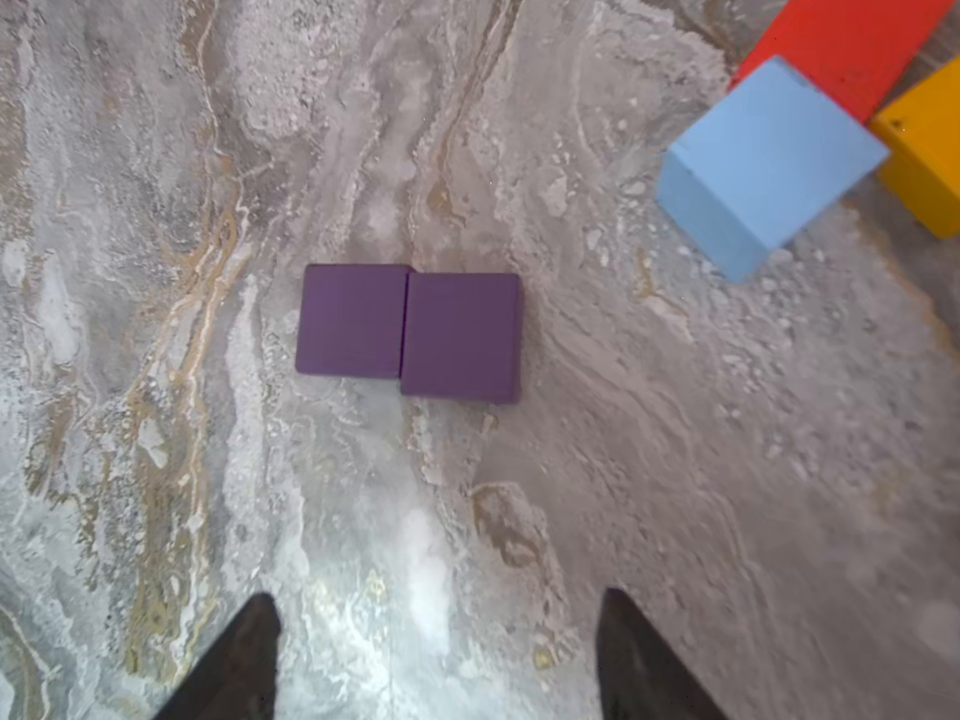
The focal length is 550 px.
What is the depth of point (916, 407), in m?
0.12
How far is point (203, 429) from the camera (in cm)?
17.3
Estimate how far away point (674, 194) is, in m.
0.14
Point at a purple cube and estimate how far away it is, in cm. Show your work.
Position in the image: (463, 310)
Endpoints: (406, 335), (521, 339)
Apparent span = √((521 - 406)² + (339 - 335)²) = 115 px
Actual span ≈ 3.0 cm
Depth = focal length · actual span / apparent span = 550 · 3.0 / 115 = 14.3 cm
